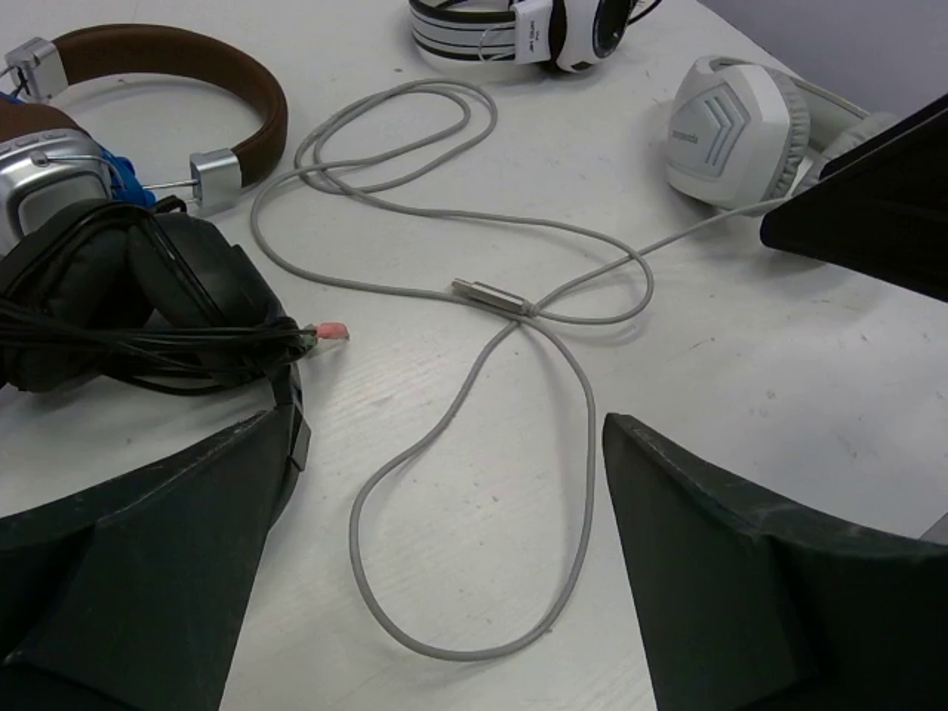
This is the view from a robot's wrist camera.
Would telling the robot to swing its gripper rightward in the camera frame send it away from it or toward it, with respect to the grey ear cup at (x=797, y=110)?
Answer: Toward it.
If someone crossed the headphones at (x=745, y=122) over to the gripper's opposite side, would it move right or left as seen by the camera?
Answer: Left.
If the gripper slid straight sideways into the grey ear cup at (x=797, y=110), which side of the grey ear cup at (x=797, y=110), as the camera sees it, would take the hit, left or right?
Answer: Left.
